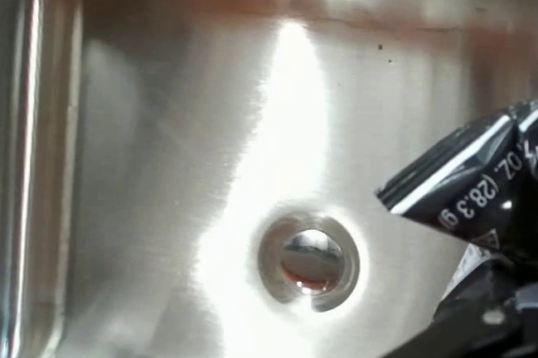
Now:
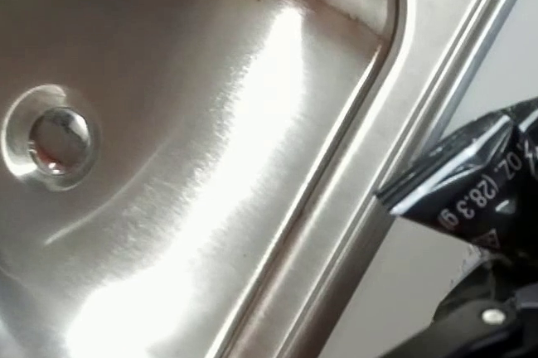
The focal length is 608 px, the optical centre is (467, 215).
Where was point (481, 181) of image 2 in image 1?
moved
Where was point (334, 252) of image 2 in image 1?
out of view
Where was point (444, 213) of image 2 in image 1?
moved
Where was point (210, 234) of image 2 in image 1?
hidden
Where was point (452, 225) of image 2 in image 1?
moved
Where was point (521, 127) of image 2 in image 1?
moved
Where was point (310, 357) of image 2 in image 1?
out of view
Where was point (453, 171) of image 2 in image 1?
moved
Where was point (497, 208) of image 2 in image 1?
moved
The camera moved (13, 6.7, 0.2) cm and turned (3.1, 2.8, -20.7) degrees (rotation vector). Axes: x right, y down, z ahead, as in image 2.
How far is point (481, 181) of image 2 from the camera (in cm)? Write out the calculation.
In image 1: it moved, so can't triangulate
Depth by eye ≈ 14.3 cm
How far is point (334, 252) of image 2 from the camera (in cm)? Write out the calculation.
In image 1: out of view, so can't triangulate
Depth by eye ≈ 23.1 cm
